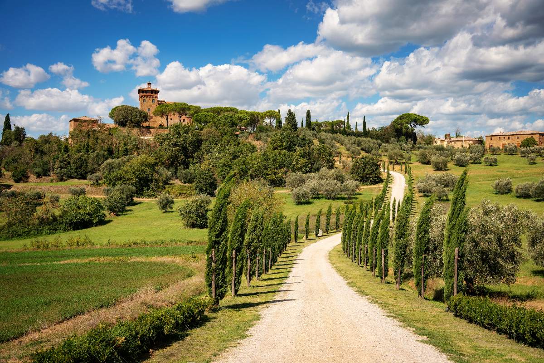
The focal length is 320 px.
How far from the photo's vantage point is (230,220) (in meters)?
42.9

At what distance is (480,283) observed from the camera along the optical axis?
70.7 ft

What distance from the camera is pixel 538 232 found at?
86.6ft

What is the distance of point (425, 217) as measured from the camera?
20141 millimetres

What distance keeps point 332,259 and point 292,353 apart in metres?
26.7

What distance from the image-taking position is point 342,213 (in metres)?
69.3

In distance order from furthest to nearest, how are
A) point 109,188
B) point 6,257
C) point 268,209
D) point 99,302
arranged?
point 109,188 → point 268,209 → point 6,257 → point 99,302

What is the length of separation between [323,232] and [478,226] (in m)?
41.4

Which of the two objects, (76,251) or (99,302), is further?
(76,251)

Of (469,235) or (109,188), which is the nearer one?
(469,235)

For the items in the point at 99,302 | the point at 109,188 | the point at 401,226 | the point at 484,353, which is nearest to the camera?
the point at 484,353

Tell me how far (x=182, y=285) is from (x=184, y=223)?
38.1m

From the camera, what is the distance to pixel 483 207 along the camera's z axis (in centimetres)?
2706

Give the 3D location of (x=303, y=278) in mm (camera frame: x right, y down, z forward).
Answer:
(2486, 7636, 25578)

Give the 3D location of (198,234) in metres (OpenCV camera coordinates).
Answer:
(-11.79, 8.57, 52.19)

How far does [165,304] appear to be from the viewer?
1741 cm

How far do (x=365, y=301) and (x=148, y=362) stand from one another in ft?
40.2

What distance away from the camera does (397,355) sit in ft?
33.6

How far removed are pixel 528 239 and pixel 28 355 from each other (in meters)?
34.0

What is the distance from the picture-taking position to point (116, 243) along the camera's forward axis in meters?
46.3

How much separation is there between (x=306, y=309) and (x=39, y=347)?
11254 mm

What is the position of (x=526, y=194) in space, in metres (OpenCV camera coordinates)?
(44.77, 2.36, 57.12)

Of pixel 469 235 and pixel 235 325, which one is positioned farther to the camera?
pixel 469 235
